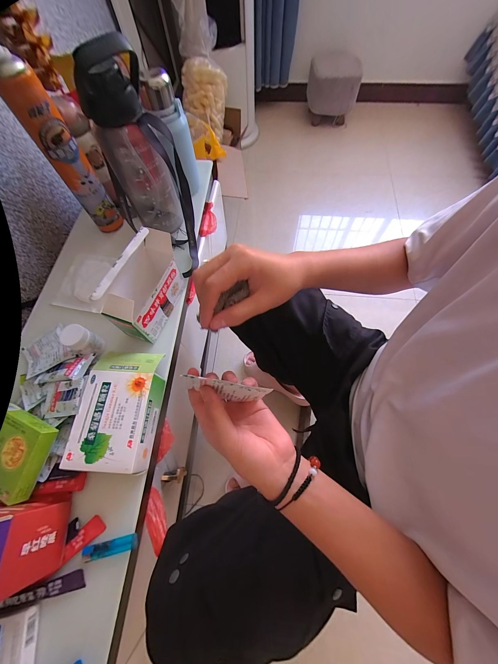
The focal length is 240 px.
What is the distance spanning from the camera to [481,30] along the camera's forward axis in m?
1.335

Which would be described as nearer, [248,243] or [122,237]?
[122,237]

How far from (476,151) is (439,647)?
6.279ft

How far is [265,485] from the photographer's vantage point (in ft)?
0.797

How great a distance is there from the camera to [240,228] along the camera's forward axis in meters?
1.221

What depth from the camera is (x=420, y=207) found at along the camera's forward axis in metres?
1.354

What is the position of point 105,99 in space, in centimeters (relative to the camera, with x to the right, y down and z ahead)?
(-22.3, -36.1, 38.0)

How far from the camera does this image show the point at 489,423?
18.8 centimetres

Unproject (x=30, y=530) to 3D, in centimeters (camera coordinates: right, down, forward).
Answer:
(-28.1, 25.4, 31.4)

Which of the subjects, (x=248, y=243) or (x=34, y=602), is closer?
(x=34, y=602)

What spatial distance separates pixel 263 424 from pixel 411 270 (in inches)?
11.21

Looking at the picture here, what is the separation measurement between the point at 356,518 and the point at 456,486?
3.87 inches

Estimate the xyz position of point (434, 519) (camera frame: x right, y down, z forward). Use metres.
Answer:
(0.186, 0.187, 0.245)

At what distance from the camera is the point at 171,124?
0.525m

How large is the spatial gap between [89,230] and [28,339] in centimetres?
29.7

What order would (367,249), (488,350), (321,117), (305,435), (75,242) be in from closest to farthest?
(488,350), (367,249), (75,242), (305,435), (321,117)

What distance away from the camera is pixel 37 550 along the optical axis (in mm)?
317

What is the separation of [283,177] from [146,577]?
162.8 centimetres

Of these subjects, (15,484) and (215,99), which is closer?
(15,484)

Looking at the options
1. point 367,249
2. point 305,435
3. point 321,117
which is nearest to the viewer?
point 367,249

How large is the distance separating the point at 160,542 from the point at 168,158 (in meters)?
0.663

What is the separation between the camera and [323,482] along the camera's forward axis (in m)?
0.262

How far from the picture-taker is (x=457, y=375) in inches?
8.73
